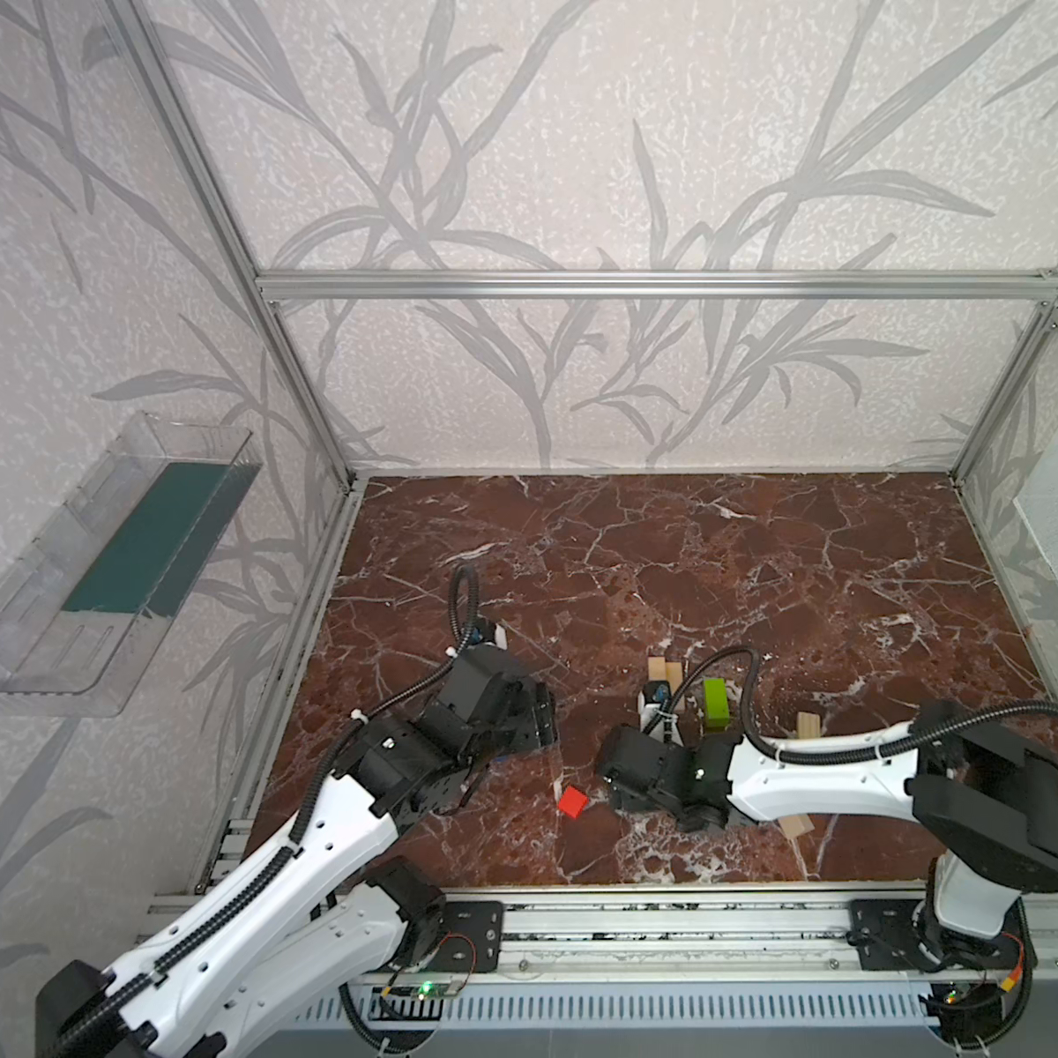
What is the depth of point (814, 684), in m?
0.968
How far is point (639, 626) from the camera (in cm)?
102.8
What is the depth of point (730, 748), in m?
0.613
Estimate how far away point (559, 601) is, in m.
1.060
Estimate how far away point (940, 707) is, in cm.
49.7
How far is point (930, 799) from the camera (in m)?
0.446
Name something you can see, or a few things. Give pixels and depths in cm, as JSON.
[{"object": "aluminium base rail", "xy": [685, 937], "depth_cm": 76.6}, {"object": "red block", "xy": [572, 800], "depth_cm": 84.9}]
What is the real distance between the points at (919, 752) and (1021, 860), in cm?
9.0
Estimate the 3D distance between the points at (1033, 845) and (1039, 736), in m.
0.569
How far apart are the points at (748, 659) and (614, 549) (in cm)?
29.8
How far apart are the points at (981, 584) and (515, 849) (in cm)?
84.1
